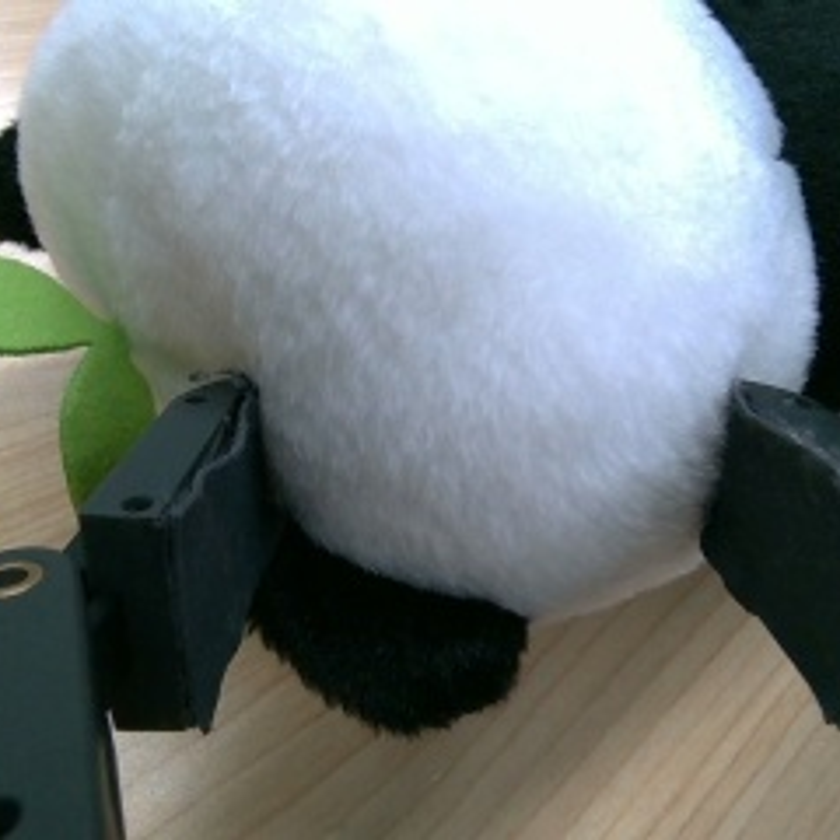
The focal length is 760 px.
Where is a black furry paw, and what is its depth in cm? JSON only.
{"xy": [407, 656], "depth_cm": 8.8}
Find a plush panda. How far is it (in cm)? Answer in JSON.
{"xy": [505, 218], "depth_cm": 9.5}
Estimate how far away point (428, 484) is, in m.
0.098
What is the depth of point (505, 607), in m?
0.092
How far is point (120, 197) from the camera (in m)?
0.098
